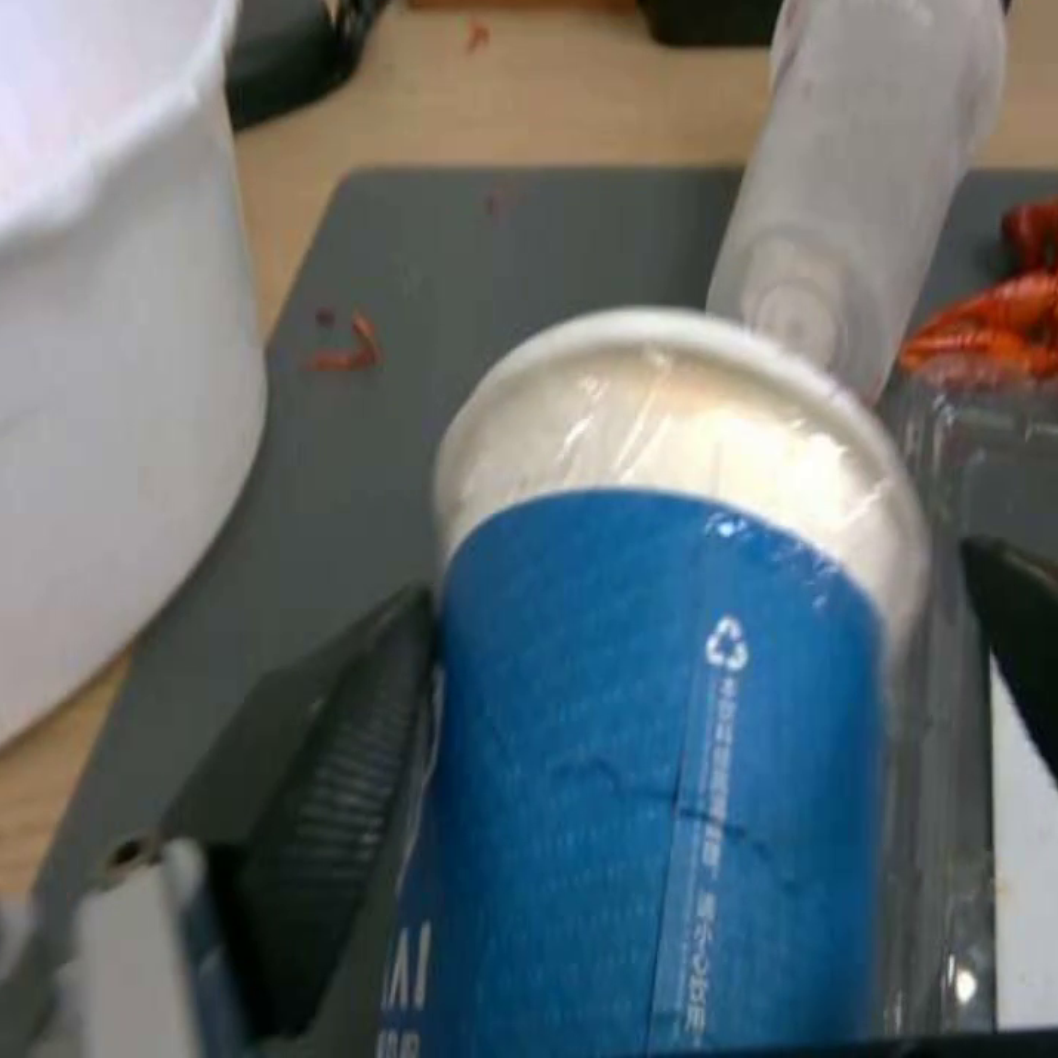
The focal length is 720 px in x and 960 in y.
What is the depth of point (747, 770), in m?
0.093
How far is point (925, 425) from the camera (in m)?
0.231
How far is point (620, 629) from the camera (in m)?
0.097
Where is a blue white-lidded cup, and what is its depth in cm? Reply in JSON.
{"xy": [681, 527], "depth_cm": 10.1}
